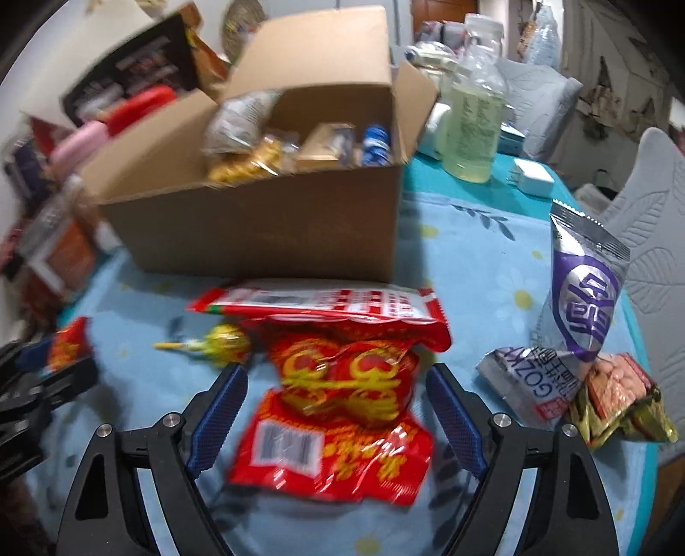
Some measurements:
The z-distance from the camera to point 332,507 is 9.4 cm.
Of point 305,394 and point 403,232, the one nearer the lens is point 305,394.
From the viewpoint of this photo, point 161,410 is 12.6 cm away.
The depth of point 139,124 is 16.9 cm.
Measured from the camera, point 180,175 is 23.7 cm away.
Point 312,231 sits 13.5 cm from the camera.
